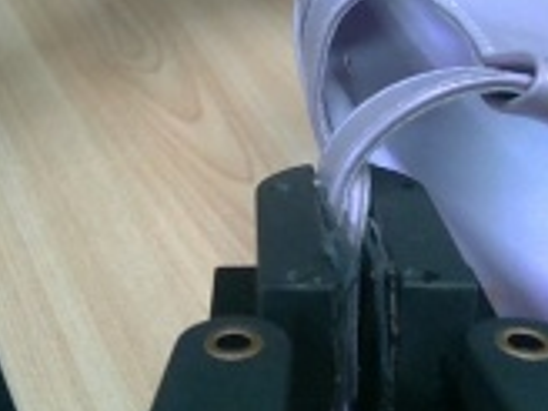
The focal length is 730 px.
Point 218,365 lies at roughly 7 cm from the camera.
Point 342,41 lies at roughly 13 cm from the camera.
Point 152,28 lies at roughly 31 cm from the camera.
